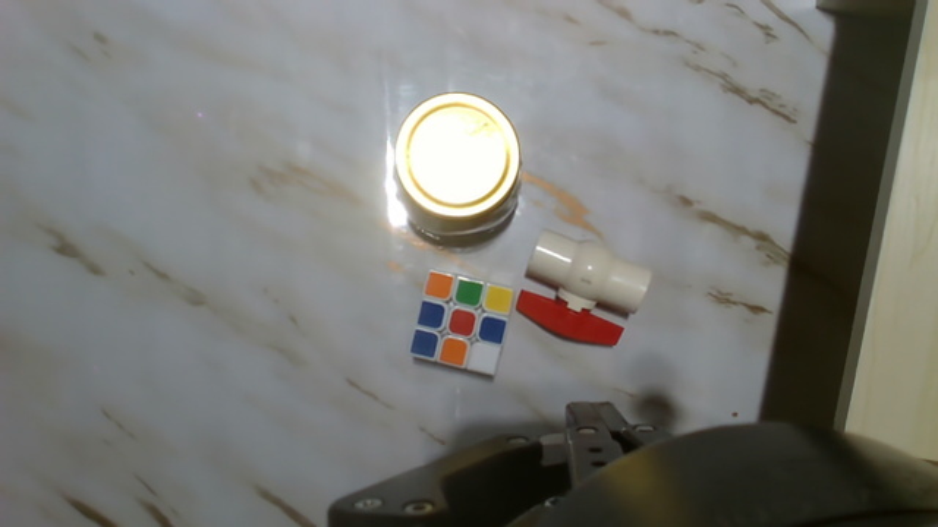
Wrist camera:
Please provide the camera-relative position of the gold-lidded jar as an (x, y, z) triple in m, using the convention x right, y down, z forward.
(-0.011, -0.064, 0.370)
